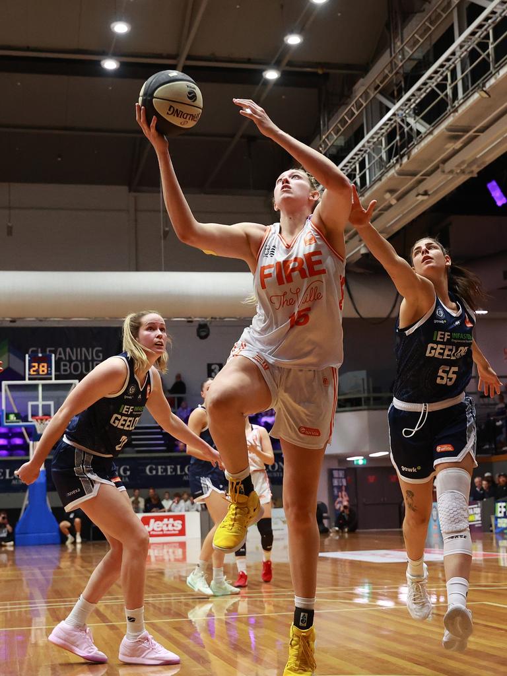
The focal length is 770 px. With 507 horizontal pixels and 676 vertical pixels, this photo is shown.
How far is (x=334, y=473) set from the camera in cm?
2338

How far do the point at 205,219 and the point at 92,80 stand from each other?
22.9 feet

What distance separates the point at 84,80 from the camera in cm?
1753

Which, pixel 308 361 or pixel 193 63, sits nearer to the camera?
pixel 308 361

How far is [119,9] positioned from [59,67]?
11.0 ft

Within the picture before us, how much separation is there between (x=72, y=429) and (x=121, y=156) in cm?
1895

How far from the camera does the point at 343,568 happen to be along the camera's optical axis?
948cm

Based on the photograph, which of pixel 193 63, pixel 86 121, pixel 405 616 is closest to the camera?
pixel 405 616

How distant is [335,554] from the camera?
12.3 metres

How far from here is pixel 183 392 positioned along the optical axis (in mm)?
23000

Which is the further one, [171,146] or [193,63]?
[171,146]

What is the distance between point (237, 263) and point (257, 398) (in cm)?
2044

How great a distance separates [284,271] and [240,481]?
908mm

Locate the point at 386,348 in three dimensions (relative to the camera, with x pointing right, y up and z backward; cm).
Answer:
(425, -33, -2472)

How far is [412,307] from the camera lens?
14.2 ft

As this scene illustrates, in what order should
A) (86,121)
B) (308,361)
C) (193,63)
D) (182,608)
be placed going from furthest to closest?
1. (86,121)
2. (193,63)
3. (182,608)
4. (308,361)

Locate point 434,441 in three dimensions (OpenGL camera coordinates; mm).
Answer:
(973, -556, -4172)

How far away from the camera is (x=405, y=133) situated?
1309 cm

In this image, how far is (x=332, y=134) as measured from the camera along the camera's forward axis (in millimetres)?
17219

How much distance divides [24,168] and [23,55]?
7715 mm

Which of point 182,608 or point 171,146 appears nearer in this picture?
point 182,608

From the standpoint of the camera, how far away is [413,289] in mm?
4230

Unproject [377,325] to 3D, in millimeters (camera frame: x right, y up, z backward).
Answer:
(3950, 390, -24719)
